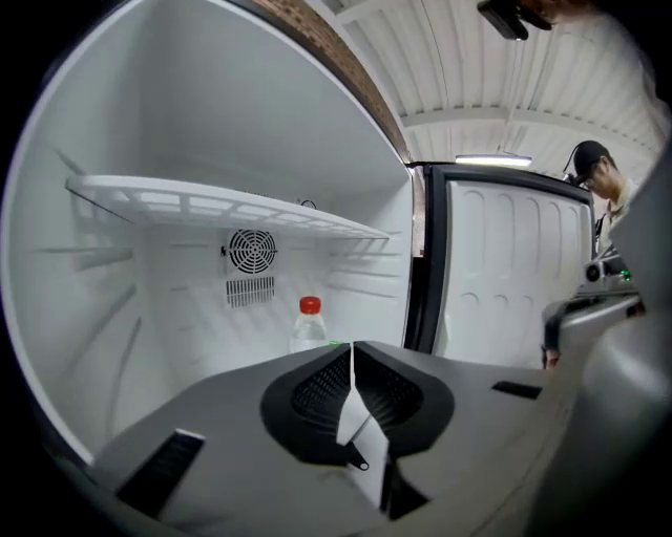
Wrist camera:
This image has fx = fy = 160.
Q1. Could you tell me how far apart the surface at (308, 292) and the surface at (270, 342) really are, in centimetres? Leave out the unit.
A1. 13.4

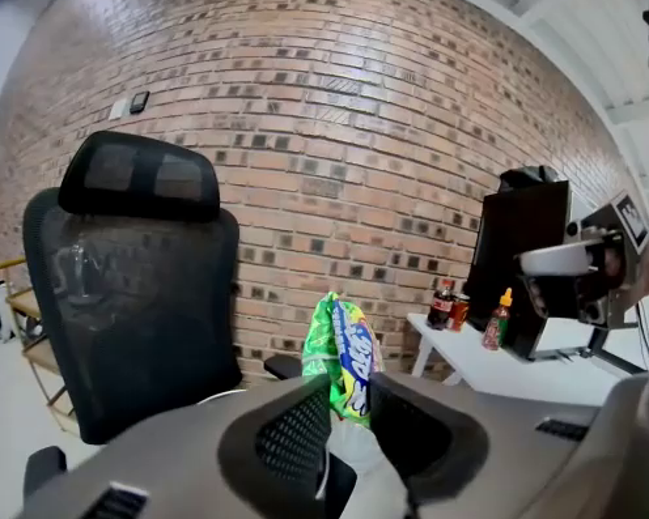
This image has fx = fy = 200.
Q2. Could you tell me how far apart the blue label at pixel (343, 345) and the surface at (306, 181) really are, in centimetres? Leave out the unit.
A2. 55.9

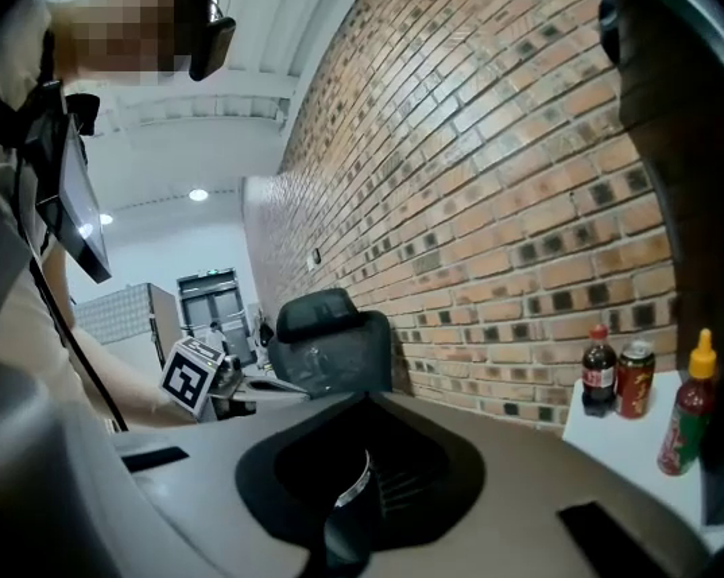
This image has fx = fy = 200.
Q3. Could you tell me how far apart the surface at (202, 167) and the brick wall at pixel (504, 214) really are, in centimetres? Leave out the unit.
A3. 216.4

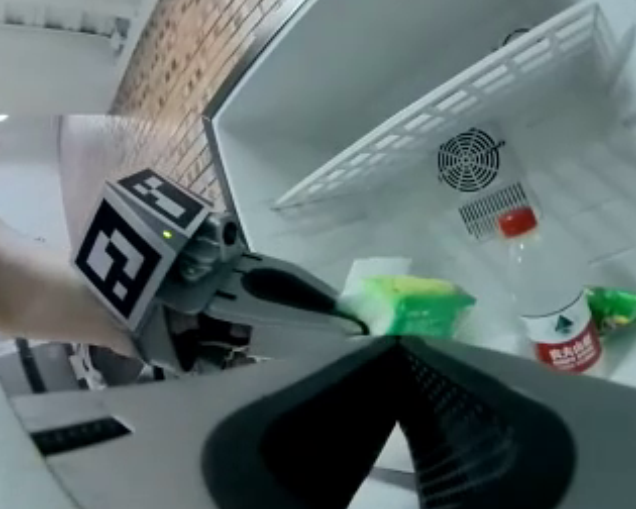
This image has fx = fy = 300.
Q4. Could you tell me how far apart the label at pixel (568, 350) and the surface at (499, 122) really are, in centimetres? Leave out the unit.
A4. 25.0

